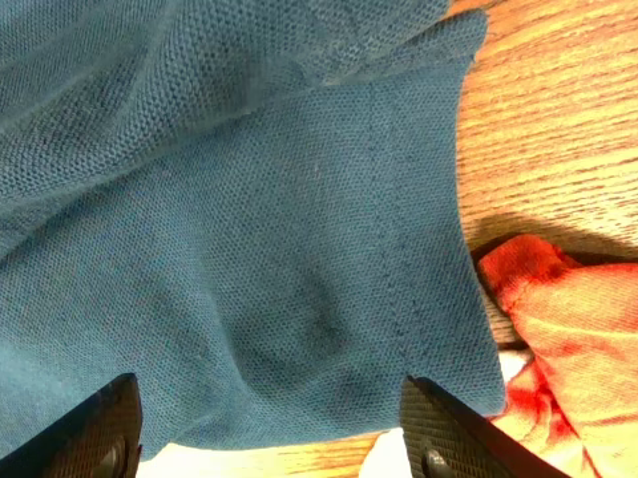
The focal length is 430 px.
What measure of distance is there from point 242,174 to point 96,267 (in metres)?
0.05

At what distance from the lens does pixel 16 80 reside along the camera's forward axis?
0.11 m

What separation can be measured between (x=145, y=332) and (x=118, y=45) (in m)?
0.08

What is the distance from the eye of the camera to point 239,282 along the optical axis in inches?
4.78

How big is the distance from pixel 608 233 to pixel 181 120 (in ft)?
0.38

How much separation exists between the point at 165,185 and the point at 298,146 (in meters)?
0.04

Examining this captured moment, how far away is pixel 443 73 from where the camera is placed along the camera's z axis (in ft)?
0.34

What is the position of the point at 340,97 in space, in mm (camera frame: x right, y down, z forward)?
(5, -34, 105)

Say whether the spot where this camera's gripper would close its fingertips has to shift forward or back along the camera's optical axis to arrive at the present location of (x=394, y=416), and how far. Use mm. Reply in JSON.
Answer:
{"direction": "forward", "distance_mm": 20}

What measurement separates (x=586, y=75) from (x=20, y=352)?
0.589ft

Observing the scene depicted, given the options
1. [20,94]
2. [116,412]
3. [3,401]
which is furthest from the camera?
[3,401]

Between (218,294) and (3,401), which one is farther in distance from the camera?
(3,401)

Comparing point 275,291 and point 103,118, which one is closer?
point 103,118

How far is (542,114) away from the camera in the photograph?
4.42 inches

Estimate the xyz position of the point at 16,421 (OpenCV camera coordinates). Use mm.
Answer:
(-108, 65, 143)

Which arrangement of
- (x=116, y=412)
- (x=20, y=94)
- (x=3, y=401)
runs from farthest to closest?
(x=3, y=401) → (x=20, y=94) → (x=116, y=412)

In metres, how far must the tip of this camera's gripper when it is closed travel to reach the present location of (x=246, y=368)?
0.03

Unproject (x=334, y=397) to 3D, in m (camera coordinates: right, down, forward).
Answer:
(0.004, 0.042, 0.115)

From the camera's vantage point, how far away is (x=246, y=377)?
4.74 inches

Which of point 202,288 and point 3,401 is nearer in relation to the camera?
point 202,288

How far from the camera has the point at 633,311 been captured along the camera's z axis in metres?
0.11

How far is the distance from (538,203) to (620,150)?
2.2 cm

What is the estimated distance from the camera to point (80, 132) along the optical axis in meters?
0.09

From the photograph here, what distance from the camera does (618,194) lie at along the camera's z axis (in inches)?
4.67

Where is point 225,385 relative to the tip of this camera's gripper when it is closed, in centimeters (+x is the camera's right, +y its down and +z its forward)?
(-1.9, 0.8, 2.9)

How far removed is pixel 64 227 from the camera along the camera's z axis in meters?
0.12

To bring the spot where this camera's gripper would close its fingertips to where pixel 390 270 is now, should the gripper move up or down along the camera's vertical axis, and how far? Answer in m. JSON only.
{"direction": "up", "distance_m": 0.026}
